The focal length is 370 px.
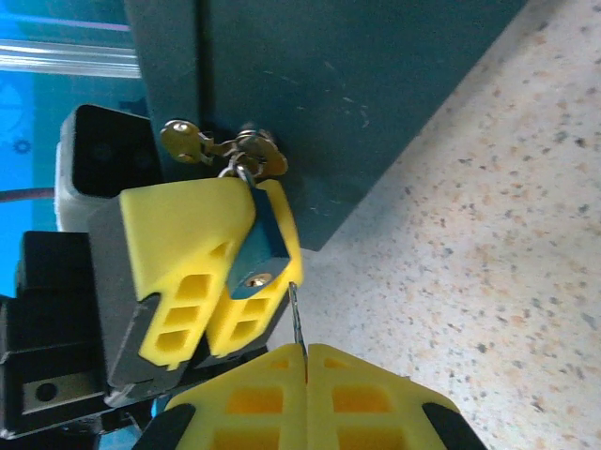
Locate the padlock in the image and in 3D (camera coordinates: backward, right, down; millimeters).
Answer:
[254,258], at (-97, -12, 8)

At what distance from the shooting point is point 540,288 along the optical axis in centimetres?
10.4

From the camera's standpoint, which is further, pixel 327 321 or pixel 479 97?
pixel 327 321

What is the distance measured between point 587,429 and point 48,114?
2.891ft

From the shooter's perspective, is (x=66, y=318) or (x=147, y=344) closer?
(x=147, y=344)

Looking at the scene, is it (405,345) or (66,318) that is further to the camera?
(405,345)

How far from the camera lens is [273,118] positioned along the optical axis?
99mm

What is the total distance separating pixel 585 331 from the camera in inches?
3.60

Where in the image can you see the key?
(296, 314)

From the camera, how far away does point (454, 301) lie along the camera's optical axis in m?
0.141

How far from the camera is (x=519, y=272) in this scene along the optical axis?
11.1 cm

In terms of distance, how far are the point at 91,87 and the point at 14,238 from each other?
326mm

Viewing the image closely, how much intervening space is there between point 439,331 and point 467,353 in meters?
0.017

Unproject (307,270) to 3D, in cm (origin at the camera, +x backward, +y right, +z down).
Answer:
(-34.7, 0.5, 3.9)

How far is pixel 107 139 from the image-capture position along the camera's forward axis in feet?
0.537

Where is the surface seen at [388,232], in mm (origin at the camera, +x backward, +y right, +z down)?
(-190, 45, 2)

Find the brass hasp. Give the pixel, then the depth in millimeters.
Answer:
(235, 155), 107 millimeters

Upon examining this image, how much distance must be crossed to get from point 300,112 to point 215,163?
0.108 ft

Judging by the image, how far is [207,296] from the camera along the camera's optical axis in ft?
0.347

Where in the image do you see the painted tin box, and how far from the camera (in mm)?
(329, 84), 90 mm

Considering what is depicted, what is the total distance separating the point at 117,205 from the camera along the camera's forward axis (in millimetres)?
104
